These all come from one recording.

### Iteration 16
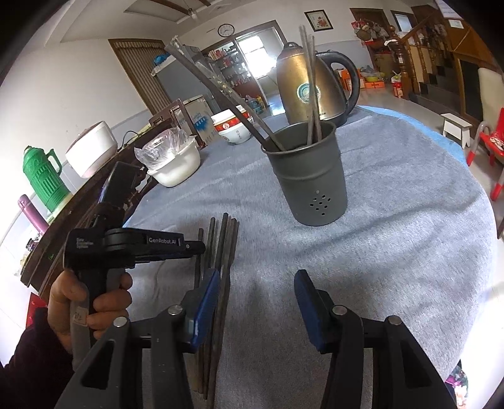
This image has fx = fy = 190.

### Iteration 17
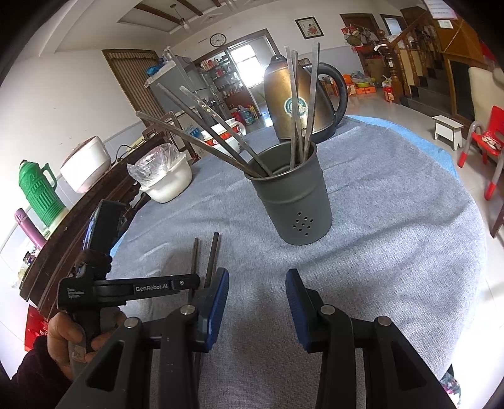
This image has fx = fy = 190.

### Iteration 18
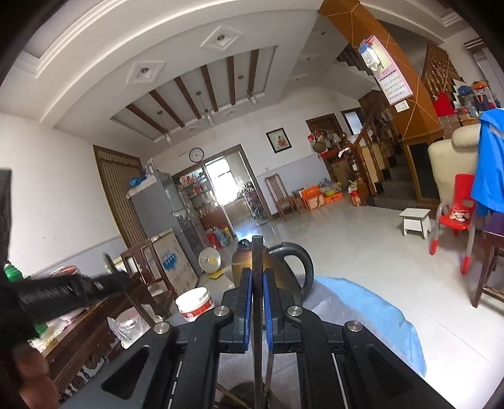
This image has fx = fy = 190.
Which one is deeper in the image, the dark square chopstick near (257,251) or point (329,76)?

point (329,76)

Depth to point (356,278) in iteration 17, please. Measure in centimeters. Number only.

16.4

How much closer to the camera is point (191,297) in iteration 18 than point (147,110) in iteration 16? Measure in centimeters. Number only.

140.9

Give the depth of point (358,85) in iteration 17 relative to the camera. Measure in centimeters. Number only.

274.1

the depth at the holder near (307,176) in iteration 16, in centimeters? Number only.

17.2

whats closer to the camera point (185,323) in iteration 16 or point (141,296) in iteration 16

point (185,323) in iteration 16

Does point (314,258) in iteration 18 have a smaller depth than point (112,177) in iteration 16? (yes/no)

No.

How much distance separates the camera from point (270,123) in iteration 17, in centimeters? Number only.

320.0

